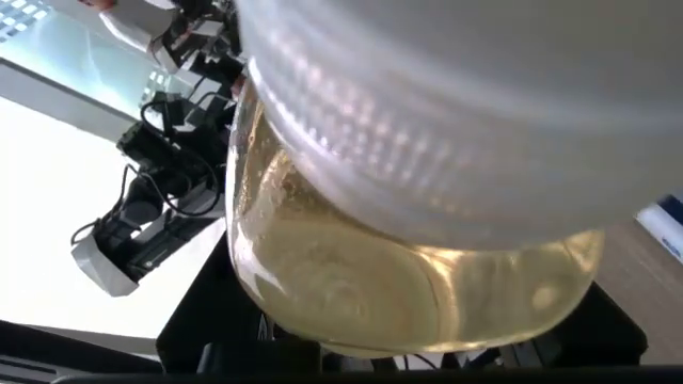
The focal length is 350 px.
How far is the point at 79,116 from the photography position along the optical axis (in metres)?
2.578

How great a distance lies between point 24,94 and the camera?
240.1 cm

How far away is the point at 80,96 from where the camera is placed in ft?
8.336

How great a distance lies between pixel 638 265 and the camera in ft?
1.119
